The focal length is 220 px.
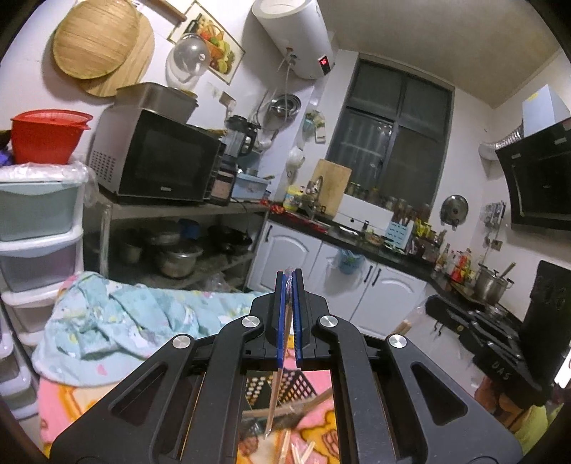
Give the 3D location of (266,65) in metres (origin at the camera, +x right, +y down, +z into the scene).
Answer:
(-0.146, -1.232, 1.339)

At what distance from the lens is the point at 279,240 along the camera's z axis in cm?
155.6

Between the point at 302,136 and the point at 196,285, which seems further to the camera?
the point at 302,136

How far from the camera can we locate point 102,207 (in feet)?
1.434

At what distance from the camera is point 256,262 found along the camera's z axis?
161.9 cm

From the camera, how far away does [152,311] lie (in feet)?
1.365

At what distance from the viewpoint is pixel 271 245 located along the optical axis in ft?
5.184

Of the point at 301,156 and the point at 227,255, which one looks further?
the point at 301,156

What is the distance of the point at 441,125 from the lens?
5.464 ft

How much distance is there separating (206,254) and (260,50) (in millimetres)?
1461

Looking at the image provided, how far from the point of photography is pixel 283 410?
0.201 m

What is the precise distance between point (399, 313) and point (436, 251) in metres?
0.694

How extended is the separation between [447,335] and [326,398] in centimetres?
96.5

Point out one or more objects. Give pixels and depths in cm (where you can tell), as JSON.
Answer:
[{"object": "pink cartoon blanket", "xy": [60, 403]}, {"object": "black mesh basket", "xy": [289, 383]}, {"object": "thin wooden stick", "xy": [274, 399]}, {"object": "crumpled light blue cloth", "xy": [125, 317], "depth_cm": 35.9}]

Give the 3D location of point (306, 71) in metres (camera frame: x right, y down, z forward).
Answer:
(0.170, -1.277, 1.474)

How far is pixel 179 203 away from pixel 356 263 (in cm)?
106.1

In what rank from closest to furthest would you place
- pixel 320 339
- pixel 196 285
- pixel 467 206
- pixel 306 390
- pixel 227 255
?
1. pixel 320 339
2. pixel 306 390
3. pixel 196 285
4. pixel 227 255
5. pixel 467 206

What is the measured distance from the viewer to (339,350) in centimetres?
6.3
